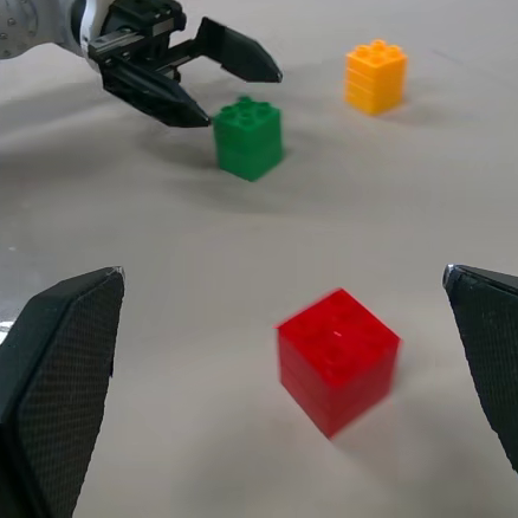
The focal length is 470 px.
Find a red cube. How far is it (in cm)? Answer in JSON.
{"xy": [336, 349], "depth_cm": 15.0}
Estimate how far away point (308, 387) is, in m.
0.16
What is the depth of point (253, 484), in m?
0.15
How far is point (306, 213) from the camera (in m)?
0.26
